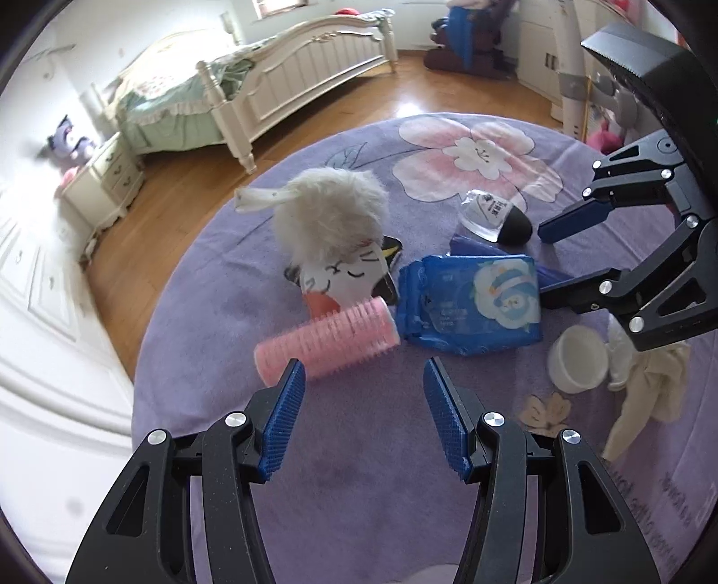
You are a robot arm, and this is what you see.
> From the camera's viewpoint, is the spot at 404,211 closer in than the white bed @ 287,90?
yes
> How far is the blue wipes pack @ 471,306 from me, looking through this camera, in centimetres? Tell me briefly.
Roughly 13.8 centimeters from the viewpoint.
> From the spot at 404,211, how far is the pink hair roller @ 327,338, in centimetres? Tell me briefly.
Roughly 11.7 centimeters.
